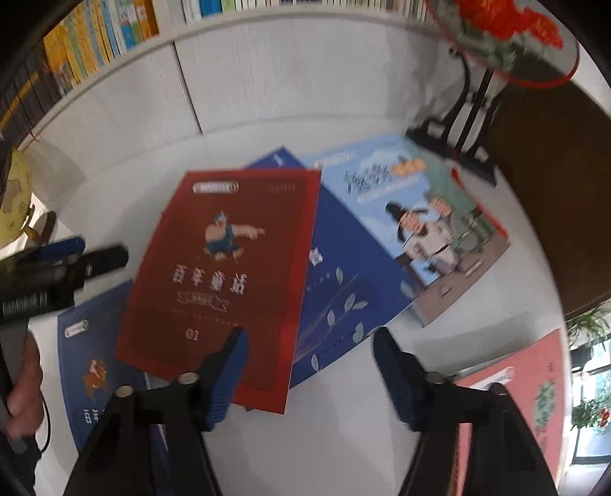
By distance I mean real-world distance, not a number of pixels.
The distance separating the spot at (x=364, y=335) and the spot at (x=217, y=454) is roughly 15.2 centimeters.
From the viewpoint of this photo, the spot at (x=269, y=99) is 27.2 centimeters away.
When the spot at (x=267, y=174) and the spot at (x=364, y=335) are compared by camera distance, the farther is the spot at (x=267, y=174).
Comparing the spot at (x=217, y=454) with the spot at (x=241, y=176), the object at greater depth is the spot at (x=241, y=176).
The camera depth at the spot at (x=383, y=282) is 18.1 centimeters.
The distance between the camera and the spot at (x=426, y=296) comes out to 17.9 centimeters.
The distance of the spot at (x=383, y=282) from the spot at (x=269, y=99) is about 29.6 centimeters.
